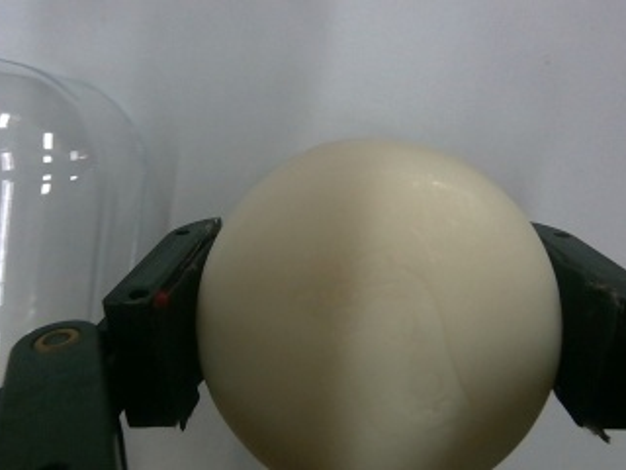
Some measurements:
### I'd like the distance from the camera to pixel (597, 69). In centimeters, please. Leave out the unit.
10.3

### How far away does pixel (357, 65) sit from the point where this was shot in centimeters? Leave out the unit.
10.7

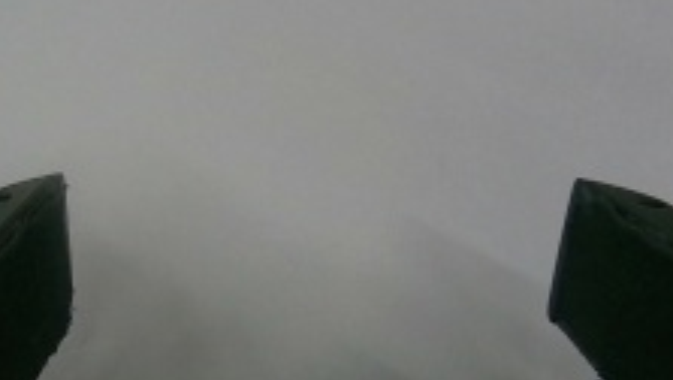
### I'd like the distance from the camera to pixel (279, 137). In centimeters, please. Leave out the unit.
16.5

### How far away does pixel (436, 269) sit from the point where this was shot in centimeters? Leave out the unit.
15.1

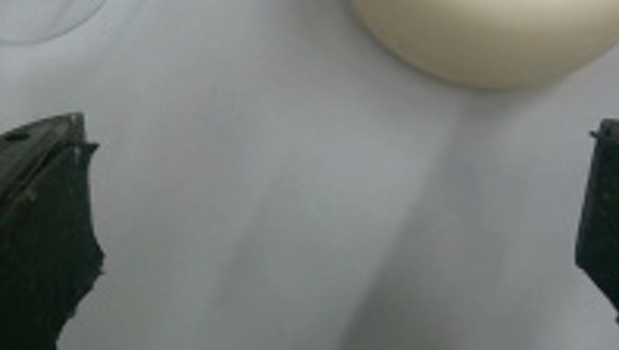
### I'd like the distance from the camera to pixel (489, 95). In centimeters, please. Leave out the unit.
14.6

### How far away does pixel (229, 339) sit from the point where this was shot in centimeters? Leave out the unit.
13.6

